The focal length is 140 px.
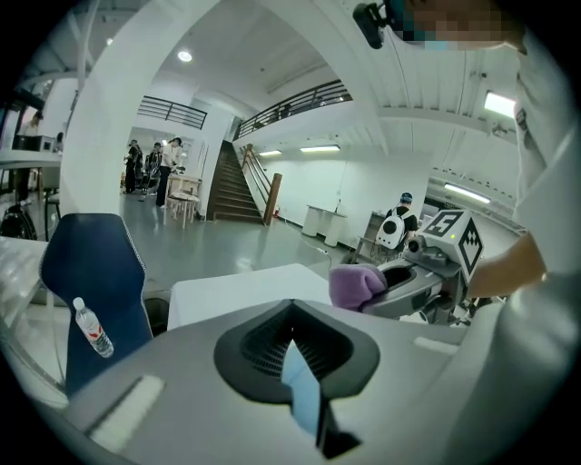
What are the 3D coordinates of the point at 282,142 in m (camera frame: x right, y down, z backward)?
(-0.230, -2.768, -3.786)

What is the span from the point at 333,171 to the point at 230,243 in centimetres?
299.9

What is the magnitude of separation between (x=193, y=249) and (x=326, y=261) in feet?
5.975

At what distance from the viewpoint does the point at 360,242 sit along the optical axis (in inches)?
102.31

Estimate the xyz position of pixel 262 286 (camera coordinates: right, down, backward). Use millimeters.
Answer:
(-102, 204, -486)

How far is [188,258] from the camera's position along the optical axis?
43.40 inches

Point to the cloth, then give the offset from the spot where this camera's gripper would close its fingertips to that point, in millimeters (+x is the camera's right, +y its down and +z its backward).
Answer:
(355,283), offset (60, 1, -20)

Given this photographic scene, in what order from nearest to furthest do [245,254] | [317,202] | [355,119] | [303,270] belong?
[303,270], [245,254], [355,119], [317,202]

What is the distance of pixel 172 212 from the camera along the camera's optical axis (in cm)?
204.6

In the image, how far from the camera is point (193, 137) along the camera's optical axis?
3698 mm

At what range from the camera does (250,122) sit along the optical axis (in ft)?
14.737

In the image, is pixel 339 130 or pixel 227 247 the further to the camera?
pixel 339 130

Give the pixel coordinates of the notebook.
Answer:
(299, 392)

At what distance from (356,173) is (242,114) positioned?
536.0 centimetres

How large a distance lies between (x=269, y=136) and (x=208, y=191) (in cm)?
251.4

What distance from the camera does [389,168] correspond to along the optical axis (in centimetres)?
244.9

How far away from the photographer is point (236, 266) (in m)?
1.272

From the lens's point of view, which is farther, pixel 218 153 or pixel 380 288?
pixel 218 153

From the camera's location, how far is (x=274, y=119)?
11.099 ft
